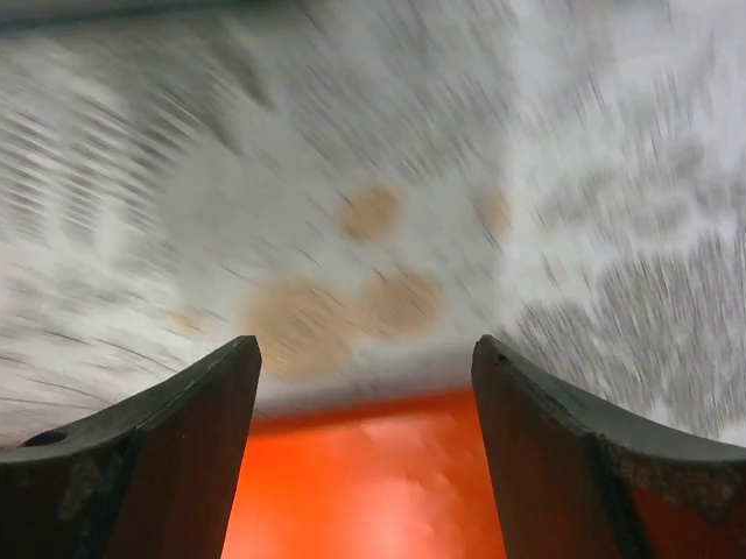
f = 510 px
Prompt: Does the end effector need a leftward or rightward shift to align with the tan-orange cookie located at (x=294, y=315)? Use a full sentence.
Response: Relative to my fingers, the tan-orange cookie located at (x=294, y=315) is on my left.

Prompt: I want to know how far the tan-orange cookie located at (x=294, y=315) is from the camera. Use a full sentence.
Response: The tan-orange cookie located at (x=294, y=315) has a depth from the camera of 19.7 cm.

